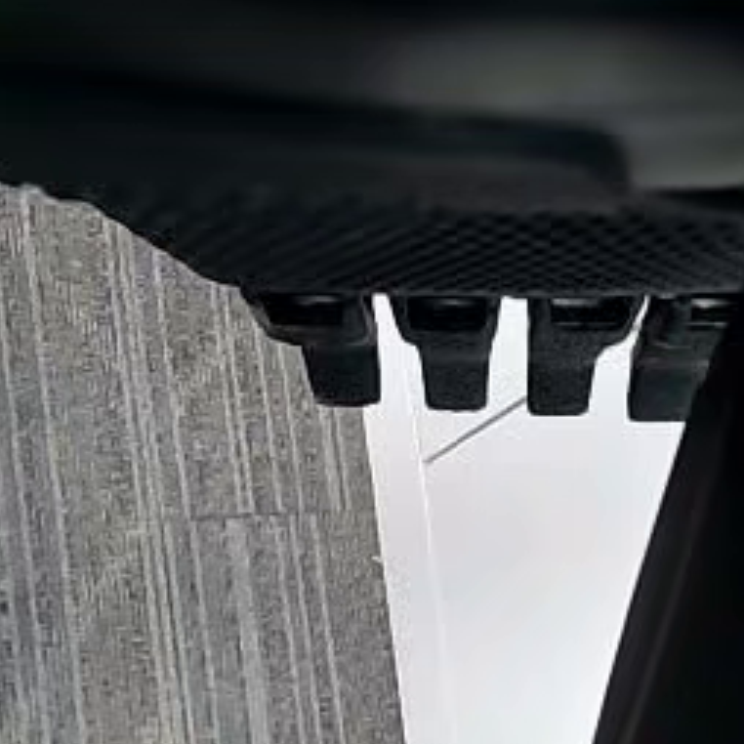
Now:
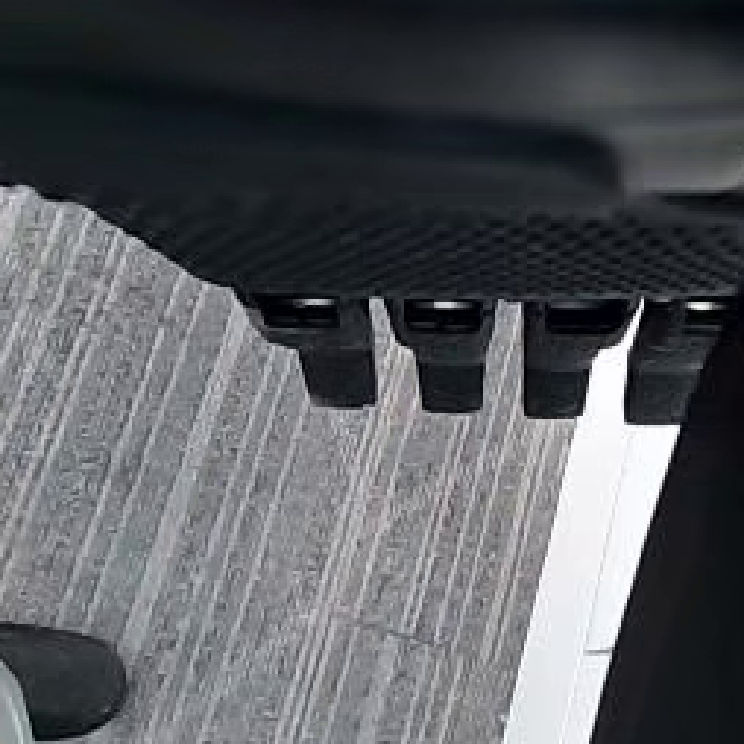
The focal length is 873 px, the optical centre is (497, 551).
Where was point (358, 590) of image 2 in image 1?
[178, 485]
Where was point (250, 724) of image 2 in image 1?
[123, 655]
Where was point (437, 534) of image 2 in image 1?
[238, 399]
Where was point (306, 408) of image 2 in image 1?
[41, 318]
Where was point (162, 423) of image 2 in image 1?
out of view
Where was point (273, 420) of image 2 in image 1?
[10, 342]
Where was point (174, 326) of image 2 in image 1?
out of view
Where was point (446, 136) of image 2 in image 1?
on the gripper
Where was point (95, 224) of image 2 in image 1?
out of view
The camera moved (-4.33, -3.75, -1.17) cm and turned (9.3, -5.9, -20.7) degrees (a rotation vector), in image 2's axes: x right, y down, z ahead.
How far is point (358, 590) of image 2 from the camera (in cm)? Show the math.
In image 1: (178, 485)
Lens distortion: small
With the camera's turn undone = (178, 485) rotated by (-9.3, 5.9, 20.7) degrees = (294, 535)
Disparity in x = 294 − 358 = -64 px
Pixels from centre = 294 − 497 = -203 px
Depth = (focal length × move right − pixels from centre × move ahead) / disparity = (873 × (-4.33) − (-203) × (-1.17)) / (-64) = (-3780.09 − 237.51) / (-64) = -4017.6 / (-64) = 62.8 cm
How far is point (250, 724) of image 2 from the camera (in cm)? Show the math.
In image 1: (123, 655)
Lens distortion: small
With the camera's turn undone = (123, 655) rotated by (-9.3, 5.9, 20.7) degrees = (180, 670)
Disparity in x = 180 − 250 = -70 px
Pixels from centre = 180 − 497 = -317 px
Depth = (focal length × move right − pixels from centre × move ahead) / disparity = (873 × (-4.33) − (-317) × (-1.17)) / (-70) = (-3780.09 − 370.89) / (-70) = -4150.98 / (-70) = 59.3 cm
